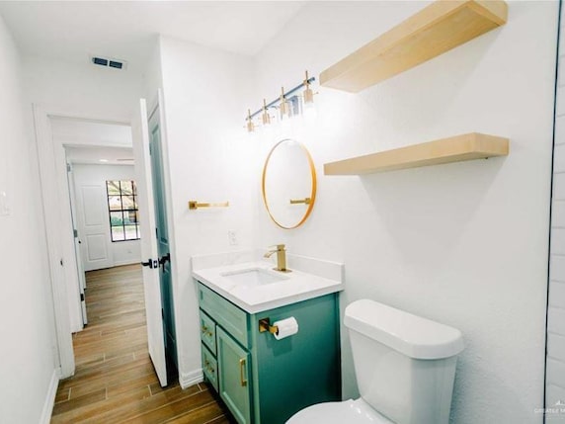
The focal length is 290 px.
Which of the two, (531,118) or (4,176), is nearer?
(531,118)

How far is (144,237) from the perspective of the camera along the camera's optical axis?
206 centimetres

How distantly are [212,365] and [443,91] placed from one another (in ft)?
6.34

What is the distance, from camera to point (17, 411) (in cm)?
121

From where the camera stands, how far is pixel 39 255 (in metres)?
1.98

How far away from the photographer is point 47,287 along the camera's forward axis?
2116 mm

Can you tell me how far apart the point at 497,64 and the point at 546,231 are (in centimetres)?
55

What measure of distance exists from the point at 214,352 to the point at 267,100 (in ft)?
5.71

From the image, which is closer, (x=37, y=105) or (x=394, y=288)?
(x=394, y=288)

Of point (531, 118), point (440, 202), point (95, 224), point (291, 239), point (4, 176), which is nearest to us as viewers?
point (531, 118)

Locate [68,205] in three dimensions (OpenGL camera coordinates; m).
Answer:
(-2.25, 0.07, -2.95)

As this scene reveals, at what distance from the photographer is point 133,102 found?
8.04 ft

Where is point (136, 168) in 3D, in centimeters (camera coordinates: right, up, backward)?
(-111, 33, -214)

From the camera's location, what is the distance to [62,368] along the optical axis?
2188 mm

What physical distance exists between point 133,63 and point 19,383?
2.21 m

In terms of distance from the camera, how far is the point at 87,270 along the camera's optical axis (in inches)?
227

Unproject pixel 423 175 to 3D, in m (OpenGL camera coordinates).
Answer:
(0.57, 0.15, -1.18)

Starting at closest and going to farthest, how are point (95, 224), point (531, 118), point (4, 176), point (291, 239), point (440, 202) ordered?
point (531, 118), point (440, 202), point (4, 176), point (291, 239), point (95, 224)

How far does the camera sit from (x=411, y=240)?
1.24 m

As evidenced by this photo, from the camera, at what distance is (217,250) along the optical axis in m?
2.11

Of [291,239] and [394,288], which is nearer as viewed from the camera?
[394,288]

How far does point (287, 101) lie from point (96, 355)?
2687mm

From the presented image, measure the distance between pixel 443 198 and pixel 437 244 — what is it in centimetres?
18
